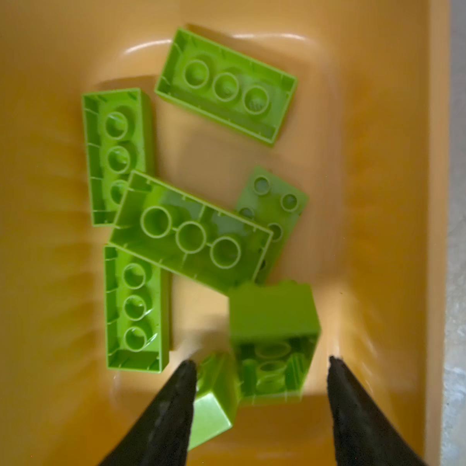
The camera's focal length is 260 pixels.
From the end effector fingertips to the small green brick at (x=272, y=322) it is 2 centimeters.
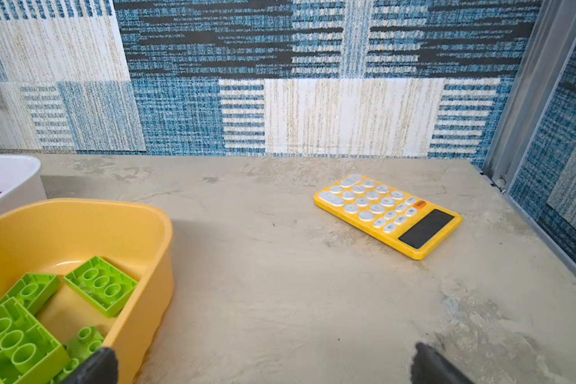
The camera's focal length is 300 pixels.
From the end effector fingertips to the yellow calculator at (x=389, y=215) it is 27 centimeters.
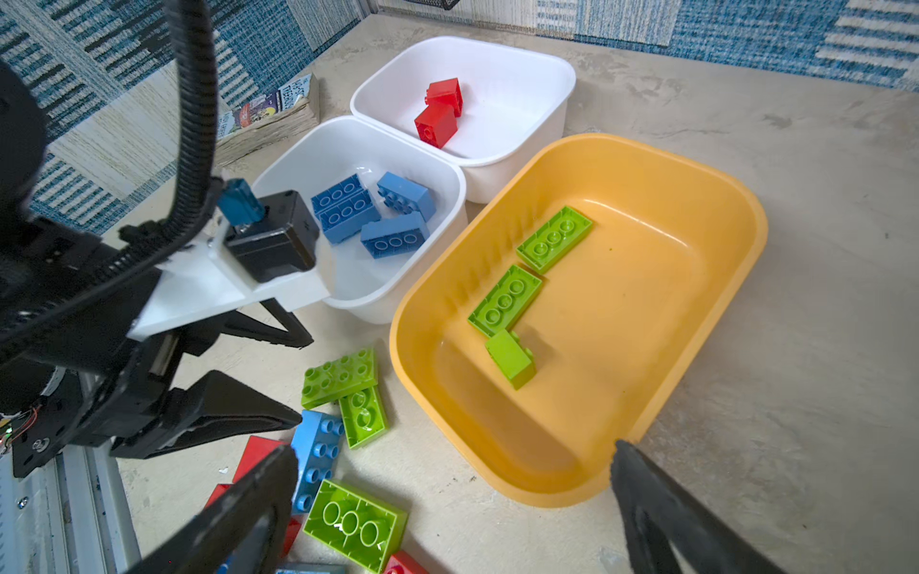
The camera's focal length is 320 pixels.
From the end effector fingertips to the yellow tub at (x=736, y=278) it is 19 centimeters.
